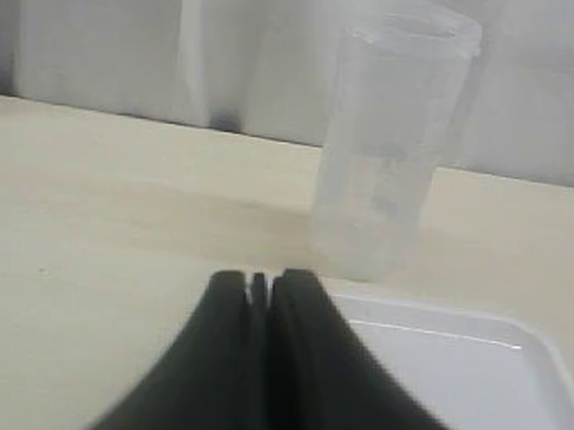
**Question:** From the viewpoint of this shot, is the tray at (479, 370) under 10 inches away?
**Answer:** nope

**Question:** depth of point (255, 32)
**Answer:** 25.5 inches

